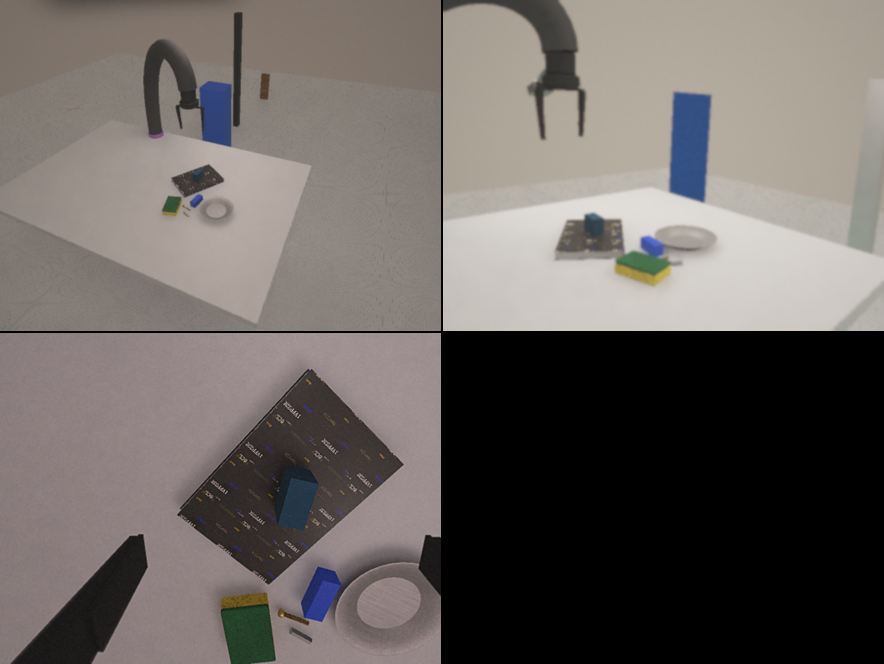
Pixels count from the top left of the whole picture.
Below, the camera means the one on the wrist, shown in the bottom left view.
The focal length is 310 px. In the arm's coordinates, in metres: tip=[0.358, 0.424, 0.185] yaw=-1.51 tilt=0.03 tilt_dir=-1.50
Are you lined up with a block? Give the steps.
Block: pixel (295, 498)
Going straight down, the gripper lands at: (257, 430)
Error right in the image ≈ 0.034 m
Error up in the image ≈ -0.056 m
Image right, in the arm's axes = (cos(yaw), sin(yaw)) = (cos(-1.51), sin(-1.51)) = (0.061, -0.998)
Image up, in the arm's axes = (-sin(yaw), cos(yaw)) = (0.998, 0.061)
Move = error right × image right + error up × image up = 0.034 × (0.061, -0.998) + (-0.056) × (0.998, 0.061) = (-0.054, -0.037) m
New position = tip + move = (0.358, 0.424) + (-0.054, -0.037) = (0.304, 0.387) m
Distance to move = √((-0.054)² + (-0.037)²) = 0.065 m
Lined up (within 0.02 m)? 0.065 ≥ 0.02, so no
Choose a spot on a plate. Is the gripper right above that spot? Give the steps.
Plate: pixel (391, 611)
Going straight down, the gripper lands at: (257, 430)
Error right in the image ≈ 0.176 m
Error up in the image ≈ -0.242 m
Image right, in the arm's axes = (cos(yaw), sin(yaw)) = (cos(-1.51), sin(-1.51)) = (0.061, -0.998)
Image up, in the arm's axes = (-sin(yaw), cos(yaw)) = (0.998, 0.061)
Move = error right × image right + error up × image up = 0.176 × (0.061, -0.998) + (-0.242) × (0.998, 0.061) = (-0.231, -0.190) m
New position = tip + move = (0.358, 0.424) + (-0.231, -0.190) = (0.127, 0.234) m
Distance to move = √((-0.231)² + (-0.190)²) = 0.299 m
Lined up (within 0.02 m)? 0.299 ≥ 0.02, so no
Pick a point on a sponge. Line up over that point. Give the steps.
Sponge: pixel (248, 628)
Going straight down, the gripper lands at: (257, 430)
Error right in the image ≈ -0.012 m
Error up in the image ≈ -0.246 m
Image right, in the arm's axes = (cos(yaw), sin(yaw)) = (cos(-1.51), sin(-1.51)) = (0.061, -0.998)
Image up, in the arm's axes = (-sin(yaw), cos(yaw)) = (0.998, 0.061)
Move = error right × image right + error up × image up = -0.012 × (0.061, -0.998) + (-0.246) × (0.998, 0.061) = (-0.246, -0.003) m
New position = tip + move = (0.358, 0.424) + (-0.246, -0.003) = (0.112, 0.421) m
Distance to move = √((-0.246)² + (-0.003)²) = 0.246 m
Already lined up (within 0.02 m)? 0.246 ≥ 0.02, so no
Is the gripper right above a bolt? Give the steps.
Bolt: pixel (292, 617)
Going straight down, the gripper lands at: (257, 430)
Error right in the image ≈ 0.046 m
Error up in the image ≈ -0.246 m
Image right, in the arm's axes = (cos(yaw), sin(yaw)) = (cos(-1.51), sin(-1.51)) = (0.061, -0.998)
Image up, in the arm's axes = (-sin(yaw), cos(yaw)) = (0.998, 0.061)
Move = error right × image right + error up × image up = 0.046 × (0.061, -0.998) + (-0.246) × (0.998, 0.061) = (-0.243, -0.061) m
New position = tip + move = (0.358, 0.424) + (-0.243, -0.061) = (0.115, 0.363) m
Distance to move = √((-0.243)² + (-0.061)²) = 0.251 m
Lined up (within 0.02 m)? 0.251 ≥ 0.02, so no
